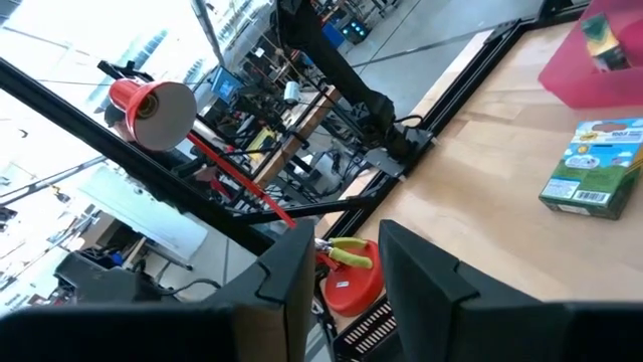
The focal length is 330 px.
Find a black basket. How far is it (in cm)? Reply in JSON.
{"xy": [367, 342], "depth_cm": 47.6}
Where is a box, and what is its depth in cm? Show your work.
Pixel: (590, 185)
Edges: (576, 212), (622, 120)
Apparent size = sqrt((622 - 576)**2 + (212 - 120)**2) = 103 px
Actual size ~ 12.0 cm
Depth = focal length * actual size / apparent size = 330 * 12.0 / 103 = 38.4 cm
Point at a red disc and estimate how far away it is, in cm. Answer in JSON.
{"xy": [354, 287], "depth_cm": 57.5}
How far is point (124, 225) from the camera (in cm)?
512.4
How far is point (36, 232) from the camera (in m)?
4.397
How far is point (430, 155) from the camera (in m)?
0.695
